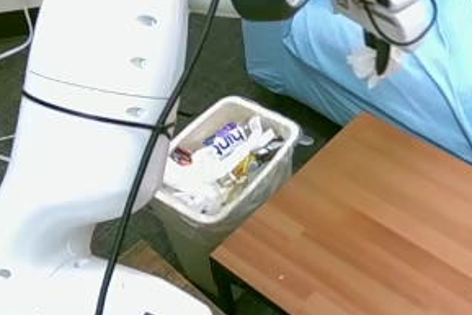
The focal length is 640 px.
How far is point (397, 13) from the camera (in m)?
0.963
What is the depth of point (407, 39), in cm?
98.3
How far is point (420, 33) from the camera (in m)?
0.989
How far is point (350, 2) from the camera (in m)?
1.074
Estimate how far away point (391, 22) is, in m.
1.005
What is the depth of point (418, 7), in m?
0.972
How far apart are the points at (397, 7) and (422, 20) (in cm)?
5.3
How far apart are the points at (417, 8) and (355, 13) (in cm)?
13.9
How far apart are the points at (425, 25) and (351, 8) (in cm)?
14.9
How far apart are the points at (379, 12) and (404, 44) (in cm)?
6.8
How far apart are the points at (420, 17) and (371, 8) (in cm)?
9.4
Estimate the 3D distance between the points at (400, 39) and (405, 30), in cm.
3.3
